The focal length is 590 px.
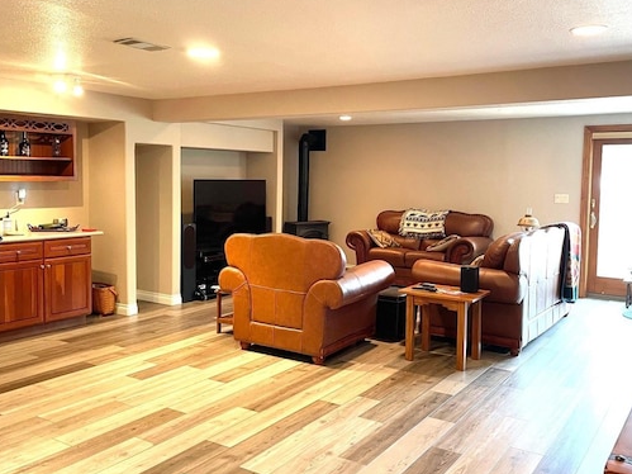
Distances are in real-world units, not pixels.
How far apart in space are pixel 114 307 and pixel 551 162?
18.8 feet

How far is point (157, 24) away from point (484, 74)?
98.8 inches

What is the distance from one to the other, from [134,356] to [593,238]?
5.83 m

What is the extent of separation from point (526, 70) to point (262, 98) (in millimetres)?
2421

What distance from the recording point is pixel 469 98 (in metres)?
4.57

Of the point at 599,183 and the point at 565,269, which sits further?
the point at 599,183

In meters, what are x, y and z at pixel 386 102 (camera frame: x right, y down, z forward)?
(0.60, -1.14, 4.97)

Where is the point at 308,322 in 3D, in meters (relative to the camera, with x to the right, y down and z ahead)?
(-0.06, 0.67, 4.70)

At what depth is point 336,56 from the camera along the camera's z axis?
155 inches

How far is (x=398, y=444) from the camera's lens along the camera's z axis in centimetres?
334

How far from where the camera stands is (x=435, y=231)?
8205 millimetres

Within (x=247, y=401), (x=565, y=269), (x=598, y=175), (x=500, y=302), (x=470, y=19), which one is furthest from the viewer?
(x=598, y=175)

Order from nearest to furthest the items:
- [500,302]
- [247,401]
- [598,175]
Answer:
[247,401], [500,302], [598,175]

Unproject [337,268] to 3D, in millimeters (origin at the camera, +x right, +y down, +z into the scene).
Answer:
(165, 237, 4553)

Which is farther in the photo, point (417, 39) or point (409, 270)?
point (409, 270)

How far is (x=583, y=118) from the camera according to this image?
748 centimetres

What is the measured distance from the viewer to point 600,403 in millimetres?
3976

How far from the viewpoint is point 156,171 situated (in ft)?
22.4

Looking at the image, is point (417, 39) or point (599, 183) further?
point (599, 183)

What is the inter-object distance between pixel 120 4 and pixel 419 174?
652cm

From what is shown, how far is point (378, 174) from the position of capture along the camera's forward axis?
919 centimetres

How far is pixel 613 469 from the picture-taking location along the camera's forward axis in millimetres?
1509

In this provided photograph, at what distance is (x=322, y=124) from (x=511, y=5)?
652 centimetres
